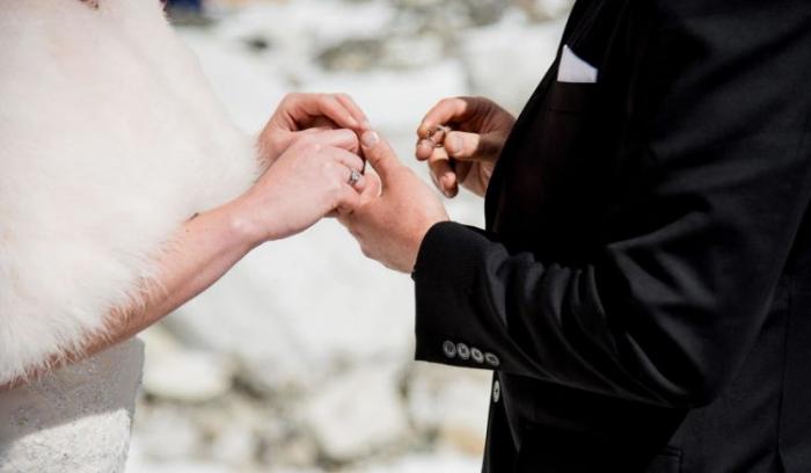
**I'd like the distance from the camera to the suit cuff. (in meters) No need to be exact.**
approx. 1.6 m

